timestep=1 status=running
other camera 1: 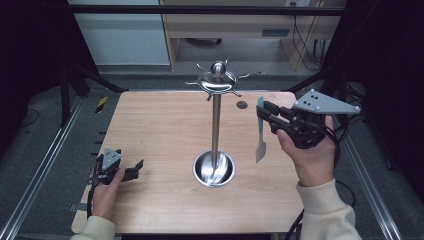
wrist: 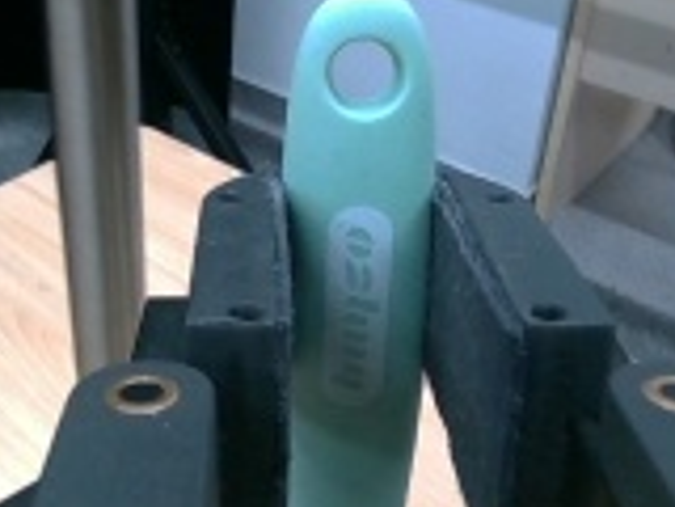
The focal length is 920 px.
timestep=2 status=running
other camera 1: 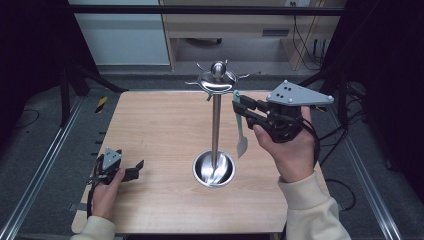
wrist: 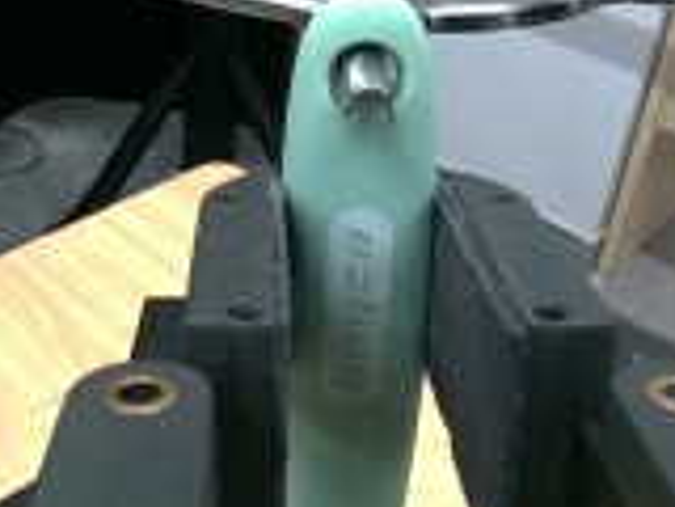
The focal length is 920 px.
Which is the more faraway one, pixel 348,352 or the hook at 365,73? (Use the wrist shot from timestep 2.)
Pixel 348,352 is deeper.

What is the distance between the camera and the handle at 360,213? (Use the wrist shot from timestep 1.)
Its depth is about 0.100 m.

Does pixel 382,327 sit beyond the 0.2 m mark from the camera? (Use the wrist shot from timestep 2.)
No.

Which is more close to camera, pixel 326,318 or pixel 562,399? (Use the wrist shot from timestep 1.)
It's pixel 562,399.

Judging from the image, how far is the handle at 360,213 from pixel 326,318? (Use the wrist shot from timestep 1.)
That's roughly 0.015 m.

